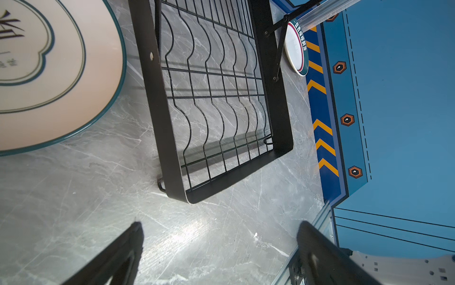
### From the hand camera, give the rack seen at 162,111's vertical offset from the gripper centerline.
Up: 3.8 centimetres

### What distance along the pointing axis separates the jaws from the rack seen at 162,111?
10.1 centimetres

### Gripper-to-cream plate seen at 61,73 alignment offset, please.
Left: 16.6 centimetres / up: 7.1 centimetres

### How far should the end effector advance along its axis to be level with the cream plate seen at 61,73?
11.3 centimetres

